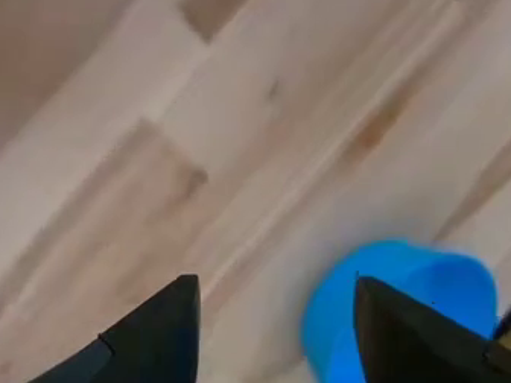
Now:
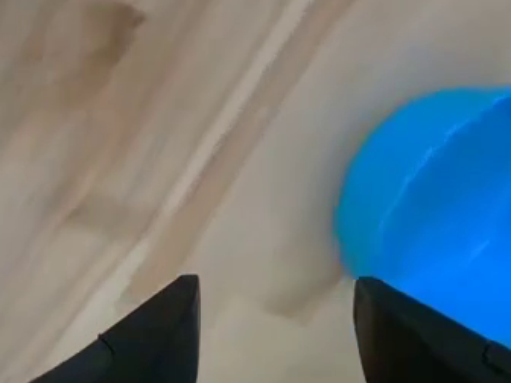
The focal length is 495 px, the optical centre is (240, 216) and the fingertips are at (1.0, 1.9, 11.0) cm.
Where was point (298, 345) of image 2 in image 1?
out of view
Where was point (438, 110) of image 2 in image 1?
[383, 260]
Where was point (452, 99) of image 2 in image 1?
[388, 250]
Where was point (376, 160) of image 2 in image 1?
[340, 285]
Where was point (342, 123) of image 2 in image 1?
[319, 255]
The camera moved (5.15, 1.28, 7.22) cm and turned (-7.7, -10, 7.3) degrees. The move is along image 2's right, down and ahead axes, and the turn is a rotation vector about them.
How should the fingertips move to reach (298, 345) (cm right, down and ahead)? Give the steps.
In image 1: out of view, so can't triangulate
Depth by eye ≈ 24.1 cm
Right of the camera = (x - centre x) * depth / focal length = (298 - 240) * 24.1 / 495 = 2.8 cm
Down from the camera = (y - centre y) * depth / focal length = (345 - 216) * 24.1 / 495 = 6.3 cm
From the fingertips = (right, down, depth) - fingertips = (2.8, 6.3, 24.1) - (1.0, 1.9, 11.0) = (1.8, 4.4, 13.1) cm
Would the fingertips close on that exact spot? no
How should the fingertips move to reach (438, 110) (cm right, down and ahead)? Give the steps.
In image 1: (383, 260)
Lens distortion: small
Corrected for the turn = (383, 260) rotated by (7.7, 10, -7.3) degrees = (483, 168)
Shift in y = 168 - 110 = 58 px
Pixels from centre = 168 - 216 = -48 px
Depth = (focal length * move down - pixels from centre * move ahead) / shift = (495 * 1.28 - (-48) * 7.22) / 58 = (633.6 - (-346.56)) / 58 = 980.16 / 58 = 16.9 cm
Right of the camera = (x - centre x) * depth / focal length = (438 - 240) * 16.9 / 495 = 6.8 cm
Down from the camera = (y - centre y) * depth / focal length = (110 - 216) * 16.9 / 495 = -3.6 cm
From the fingertips = (right, down, depth) - fingertips = (6.8, -3.6, 16.9) - (1.0, 1.9, 11.0) = (5.8, -5.5, 5.9) cm
Would the fingertips close on that exact spot? no
